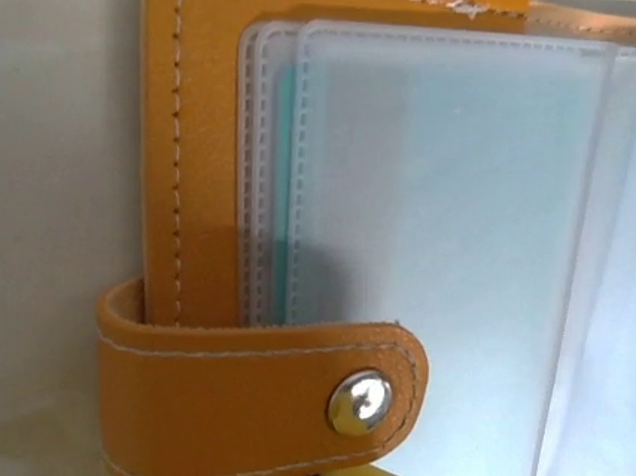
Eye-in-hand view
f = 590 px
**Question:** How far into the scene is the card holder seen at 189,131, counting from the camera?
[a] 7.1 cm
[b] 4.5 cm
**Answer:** a

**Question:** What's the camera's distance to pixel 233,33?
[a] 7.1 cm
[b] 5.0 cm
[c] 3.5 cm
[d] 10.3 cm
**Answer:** a

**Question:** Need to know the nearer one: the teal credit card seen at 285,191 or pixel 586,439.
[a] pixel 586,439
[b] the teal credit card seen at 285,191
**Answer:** b

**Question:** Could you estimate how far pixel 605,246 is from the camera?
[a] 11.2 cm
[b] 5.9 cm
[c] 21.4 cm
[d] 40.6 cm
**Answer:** a

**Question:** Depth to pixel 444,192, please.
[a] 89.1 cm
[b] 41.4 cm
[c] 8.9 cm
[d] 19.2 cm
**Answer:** c

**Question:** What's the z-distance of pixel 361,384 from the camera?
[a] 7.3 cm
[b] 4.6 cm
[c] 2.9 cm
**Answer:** a

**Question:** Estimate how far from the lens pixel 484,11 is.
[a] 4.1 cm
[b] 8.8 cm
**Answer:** b

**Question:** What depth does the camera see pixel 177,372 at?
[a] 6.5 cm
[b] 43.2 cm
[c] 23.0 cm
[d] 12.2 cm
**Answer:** a

